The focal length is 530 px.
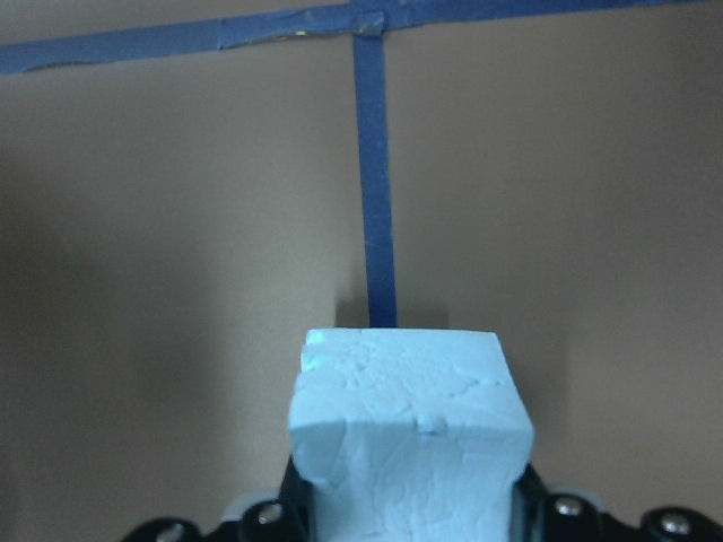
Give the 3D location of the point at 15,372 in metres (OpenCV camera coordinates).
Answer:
(-0.143, 0.041, 0.214)

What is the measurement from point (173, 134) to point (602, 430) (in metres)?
0.19

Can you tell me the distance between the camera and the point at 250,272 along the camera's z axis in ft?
0.64

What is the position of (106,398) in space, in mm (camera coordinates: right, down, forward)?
(-104, 51, 212)

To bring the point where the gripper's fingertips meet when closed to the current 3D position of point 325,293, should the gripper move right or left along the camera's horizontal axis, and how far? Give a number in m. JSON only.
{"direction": "left", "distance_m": 0.026}

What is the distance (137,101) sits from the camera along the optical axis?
0.18 metres

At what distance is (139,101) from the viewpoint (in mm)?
185

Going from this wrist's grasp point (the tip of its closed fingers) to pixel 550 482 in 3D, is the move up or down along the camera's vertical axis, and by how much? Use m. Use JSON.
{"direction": "down", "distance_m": 0.022}

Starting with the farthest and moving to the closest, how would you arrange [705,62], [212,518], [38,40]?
[212,518] > [38,40] > [705,62]

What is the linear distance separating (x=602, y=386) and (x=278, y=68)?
6.24 inches

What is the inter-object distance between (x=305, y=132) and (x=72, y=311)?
0.12 meters

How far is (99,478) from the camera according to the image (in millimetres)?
220

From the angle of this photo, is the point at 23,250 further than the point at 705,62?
Yes

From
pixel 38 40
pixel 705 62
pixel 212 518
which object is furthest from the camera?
pixel 212 518

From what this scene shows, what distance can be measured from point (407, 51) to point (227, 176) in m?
0.07

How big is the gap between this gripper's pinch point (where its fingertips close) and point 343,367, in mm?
43

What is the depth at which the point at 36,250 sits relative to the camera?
20.2 centimetres

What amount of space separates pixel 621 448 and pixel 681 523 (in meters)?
0.10

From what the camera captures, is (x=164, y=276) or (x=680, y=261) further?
(x=164, y=276)

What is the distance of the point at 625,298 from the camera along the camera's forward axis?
0.18 meters

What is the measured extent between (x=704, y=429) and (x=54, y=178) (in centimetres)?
25.3

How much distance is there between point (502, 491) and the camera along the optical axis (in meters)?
0.12

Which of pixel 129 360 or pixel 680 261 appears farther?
pixel 129 360

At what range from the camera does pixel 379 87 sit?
0.574 ft

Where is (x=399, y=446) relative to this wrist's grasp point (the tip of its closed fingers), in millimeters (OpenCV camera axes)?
(-4, -18, -43)

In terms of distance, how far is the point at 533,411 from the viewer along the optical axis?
0.630ft

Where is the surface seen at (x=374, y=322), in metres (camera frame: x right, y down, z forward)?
(0.004, 0.019, 0.192)
